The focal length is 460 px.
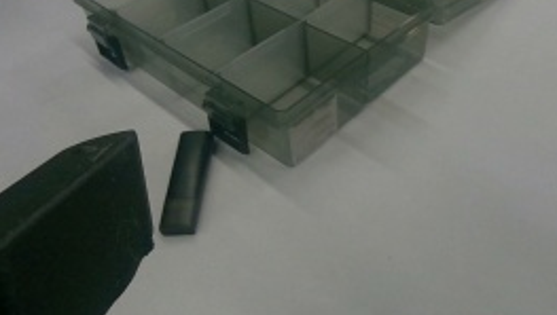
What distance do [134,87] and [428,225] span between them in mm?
201

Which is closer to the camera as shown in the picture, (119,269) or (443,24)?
(119,269)

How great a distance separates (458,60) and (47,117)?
10.11 inches

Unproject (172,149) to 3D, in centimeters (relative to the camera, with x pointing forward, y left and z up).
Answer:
(26.4, 5.7, 0.5)

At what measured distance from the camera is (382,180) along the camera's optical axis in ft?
0.758

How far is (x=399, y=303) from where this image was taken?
7.34 inches

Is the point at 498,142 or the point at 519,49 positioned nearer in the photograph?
the point at 498,142

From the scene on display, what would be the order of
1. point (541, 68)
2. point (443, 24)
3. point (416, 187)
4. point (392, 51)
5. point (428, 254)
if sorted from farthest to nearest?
point (443, 24) > point (541, 68) > point (392, 51) > point (416, 187) > point (428, 254)

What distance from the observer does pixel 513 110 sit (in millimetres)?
252

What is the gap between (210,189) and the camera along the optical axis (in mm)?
241

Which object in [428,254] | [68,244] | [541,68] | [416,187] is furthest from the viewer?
[541,68]

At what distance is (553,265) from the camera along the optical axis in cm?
18.7

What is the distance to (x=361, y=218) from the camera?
0.713 feet

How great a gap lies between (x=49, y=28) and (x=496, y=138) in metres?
0.323

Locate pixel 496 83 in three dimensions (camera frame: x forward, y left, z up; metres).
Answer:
(0.270, -0.135, 0.046)

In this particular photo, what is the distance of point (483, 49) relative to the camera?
29.3cm

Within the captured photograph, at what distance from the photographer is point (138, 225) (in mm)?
86

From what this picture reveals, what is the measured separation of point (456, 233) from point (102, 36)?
238 millimetres

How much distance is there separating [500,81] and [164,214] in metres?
0.210

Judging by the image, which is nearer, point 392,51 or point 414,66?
point 392,51

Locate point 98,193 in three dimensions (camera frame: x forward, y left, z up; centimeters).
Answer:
(7.5, 2.7, -0.6)

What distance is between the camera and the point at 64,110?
29.6 cm

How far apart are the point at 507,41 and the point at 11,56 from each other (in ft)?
1.121
